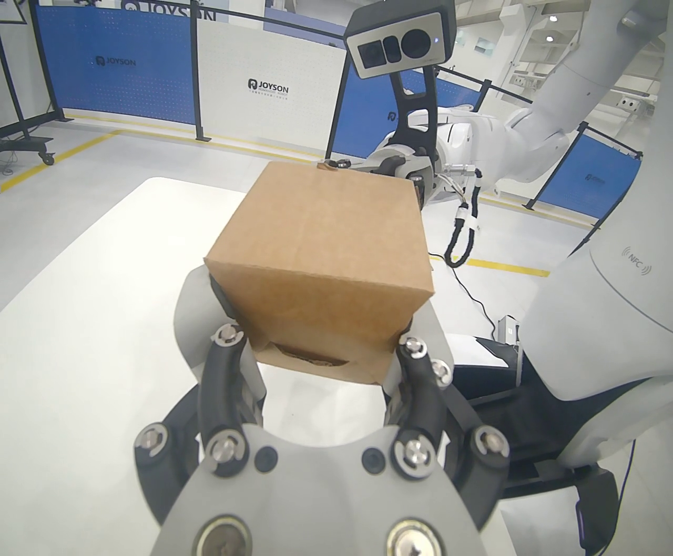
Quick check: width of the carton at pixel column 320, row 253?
That'd be about 7.6 cm.
